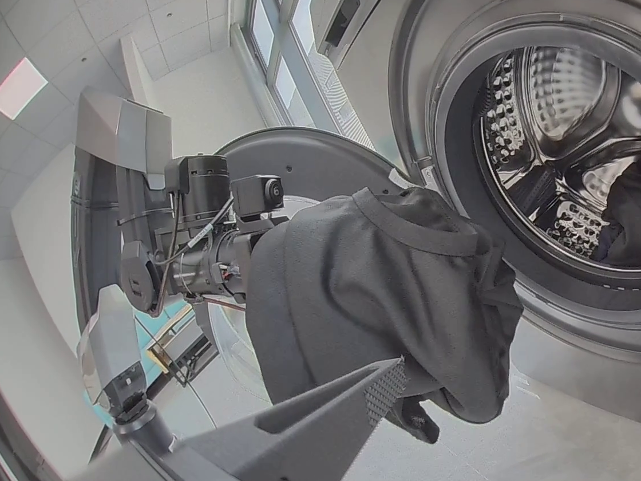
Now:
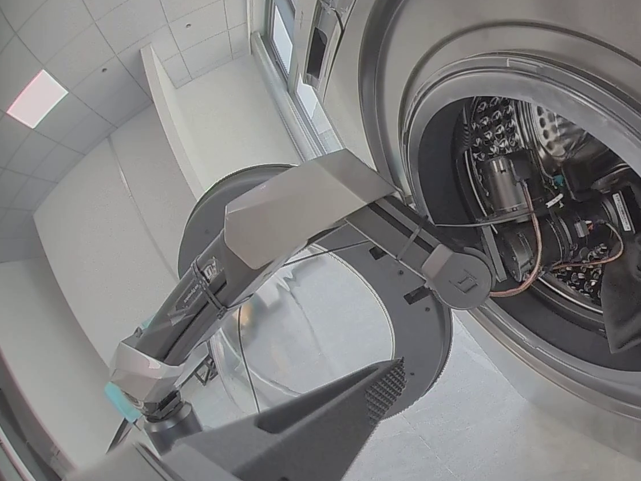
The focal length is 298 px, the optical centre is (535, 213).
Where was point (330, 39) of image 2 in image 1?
[364, 4]
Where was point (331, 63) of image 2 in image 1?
[358, 29]
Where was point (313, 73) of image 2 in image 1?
[332, 42]
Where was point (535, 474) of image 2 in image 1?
[541, 445]
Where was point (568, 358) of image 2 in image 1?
[579, 309]
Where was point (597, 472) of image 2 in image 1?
[602, 438]
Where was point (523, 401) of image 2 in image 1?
[522, 377]
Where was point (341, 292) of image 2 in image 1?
hidden
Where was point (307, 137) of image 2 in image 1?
hidden
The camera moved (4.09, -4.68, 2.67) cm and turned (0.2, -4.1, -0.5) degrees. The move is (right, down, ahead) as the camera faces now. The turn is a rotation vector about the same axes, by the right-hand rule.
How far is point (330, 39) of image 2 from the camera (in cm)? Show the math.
Same point in image 1: (364, 4)
Lens distortion: too large to triangulate
Depth ≈ 22.9 cm
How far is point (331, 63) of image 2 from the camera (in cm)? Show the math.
Same point in image 1: (358, 29)
Lens distortion: too large to triangulate
Depth ≈ 25.8 cm
